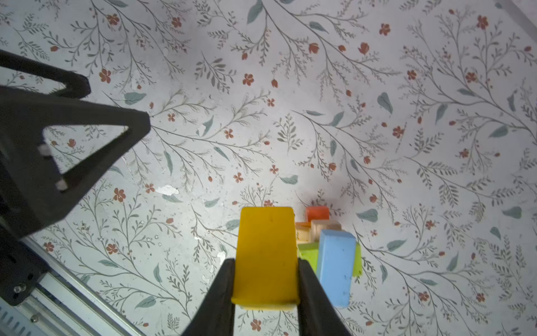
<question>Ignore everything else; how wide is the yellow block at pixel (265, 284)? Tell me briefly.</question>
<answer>Just about 3.0 cm.</answer>
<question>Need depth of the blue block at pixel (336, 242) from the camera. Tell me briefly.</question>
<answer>Close to 16.7 cm.</answer>
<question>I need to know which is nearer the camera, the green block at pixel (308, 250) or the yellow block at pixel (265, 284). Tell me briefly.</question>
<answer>The yellow block, I think.</answer>
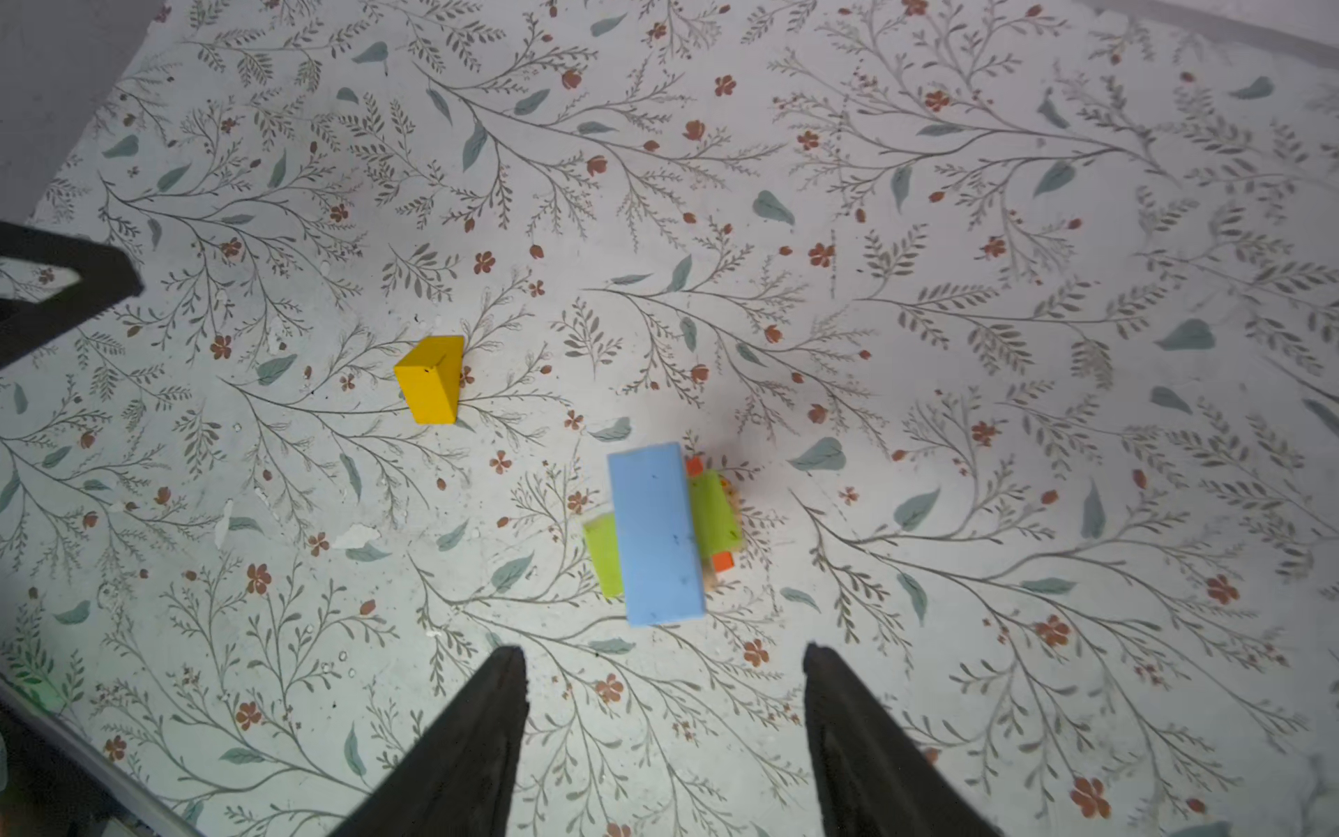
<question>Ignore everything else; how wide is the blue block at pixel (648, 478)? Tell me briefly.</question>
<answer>Just about 2.9 cm.</answer>
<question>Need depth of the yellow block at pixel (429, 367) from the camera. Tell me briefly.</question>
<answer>Close to 29.6 cm.</answer>
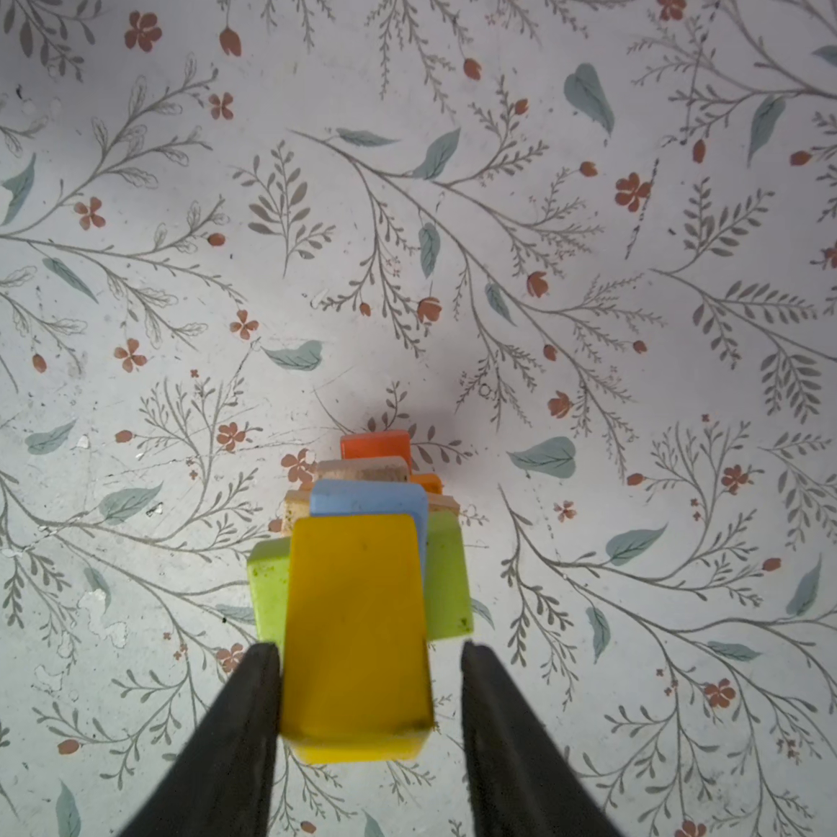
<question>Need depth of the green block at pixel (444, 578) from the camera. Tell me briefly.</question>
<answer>Close to 13.4 cm.</answer>
